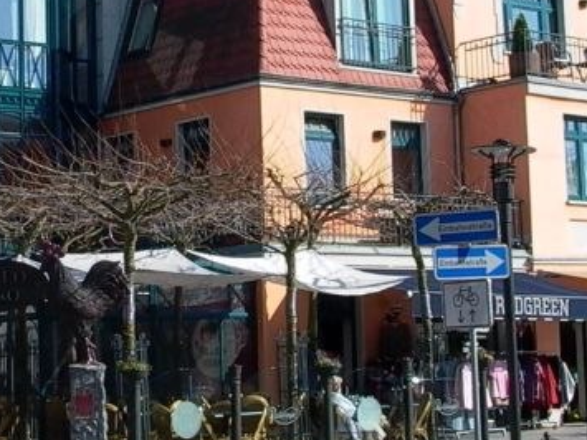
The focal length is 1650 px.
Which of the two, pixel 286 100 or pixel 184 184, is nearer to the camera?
pixel 184 184

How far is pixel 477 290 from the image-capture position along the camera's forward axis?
13.9 meters

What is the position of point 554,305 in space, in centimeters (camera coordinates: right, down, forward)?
(398, 130, 2583)

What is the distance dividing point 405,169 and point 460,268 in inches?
678

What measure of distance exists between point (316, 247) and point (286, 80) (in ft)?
10.0

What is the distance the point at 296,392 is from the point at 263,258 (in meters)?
4.24

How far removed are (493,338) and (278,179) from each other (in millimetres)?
7181

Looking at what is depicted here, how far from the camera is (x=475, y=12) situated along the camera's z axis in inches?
1267

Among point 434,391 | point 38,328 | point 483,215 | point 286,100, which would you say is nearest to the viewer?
point 483,215

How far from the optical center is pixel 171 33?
30744 millimetres

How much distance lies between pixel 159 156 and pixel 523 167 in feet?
21.9

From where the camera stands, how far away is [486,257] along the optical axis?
1378 centimetres

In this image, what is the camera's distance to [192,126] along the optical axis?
2962cm

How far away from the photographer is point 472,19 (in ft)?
105

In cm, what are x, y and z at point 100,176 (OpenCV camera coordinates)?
(-263, -59, 2230)

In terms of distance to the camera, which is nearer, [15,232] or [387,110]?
[15,232]

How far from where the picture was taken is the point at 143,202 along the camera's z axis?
20916 millimetres

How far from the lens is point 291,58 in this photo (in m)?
28.9

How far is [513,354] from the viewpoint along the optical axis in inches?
512

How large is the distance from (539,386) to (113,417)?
10964 millimetres

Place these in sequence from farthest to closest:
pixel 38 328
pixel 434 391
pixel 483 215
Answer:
1. pixel 434 391
2. pixel 38 328
3. pixel 483 215

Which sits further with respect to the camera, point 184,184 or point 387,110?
point 387,110

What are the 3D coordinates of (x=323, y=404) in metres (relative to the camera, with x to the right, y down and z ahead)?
(0.34, 2.17, 19.64)
